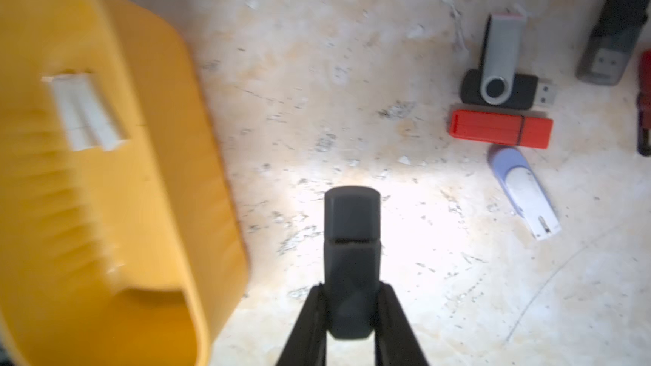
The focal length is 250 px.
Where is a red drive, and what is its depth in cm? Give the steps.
Position in the image: (489, 127)
Endpoints: (499, 143), (502, 114)
Apparent size = √((502 - 499)² + (143 - 114)²) = 29 px
Physical size ≈ 1.6 cm
Distance from the camera = focal length × physical size / apparent size = 250 × 1.6 / 29 = 13.8 cm
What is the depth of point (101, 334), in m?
0.199
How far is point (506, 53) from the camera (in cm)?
14.1
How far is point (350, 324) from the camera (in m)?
0.081
